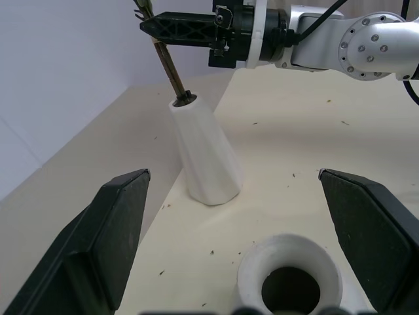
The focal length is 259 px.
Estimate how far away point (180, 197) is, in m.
0.382
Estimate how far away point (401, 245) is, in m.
0.061
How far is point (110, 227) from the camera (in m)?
0.065
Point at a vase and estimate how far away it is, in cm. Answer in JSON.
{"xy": [206, 154], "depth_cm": 30.9}
